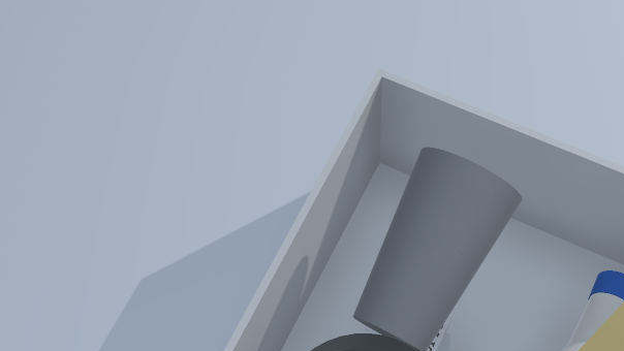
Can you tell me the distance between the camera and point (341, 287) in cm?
77.5

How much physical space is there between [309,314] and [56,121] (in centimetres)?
24.1

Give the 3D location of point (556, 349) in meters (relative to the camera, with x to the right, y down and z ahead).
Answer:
(0.161, 0.115, 0.749)

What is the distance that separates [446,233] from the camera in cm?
64.3

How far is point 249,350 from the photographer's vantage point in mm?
673

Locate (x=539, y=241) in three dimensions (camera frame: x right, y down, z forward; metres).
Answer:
(0.157, 0.045, 0.784)

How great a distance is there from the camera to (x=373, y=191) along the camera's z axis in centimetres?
80.6

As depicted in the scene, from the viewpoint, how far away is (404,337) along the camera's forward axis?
64.0 cm

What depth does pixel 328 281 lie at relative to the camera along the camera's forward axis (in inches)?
30.60

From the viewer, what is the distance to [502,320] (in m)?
0.760

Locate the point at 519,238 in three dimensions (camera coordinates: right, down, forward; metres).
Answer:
(0.143, 0.044, 0.785)

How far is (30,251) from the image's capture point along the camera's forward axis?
0.800 meters

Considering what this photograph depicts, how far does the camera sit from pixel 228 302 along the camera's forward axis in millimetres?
777
